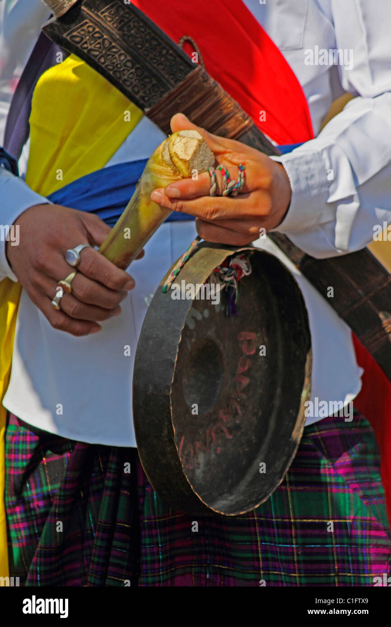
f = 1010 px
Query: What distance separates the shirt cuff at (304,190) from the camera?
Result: The shirt cuff at (304,190) sits about 1.120 m away.
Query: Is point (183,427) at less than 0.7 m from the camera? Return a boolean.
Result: false
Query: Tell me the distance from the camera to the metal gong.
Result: Maybe 1.086 m.
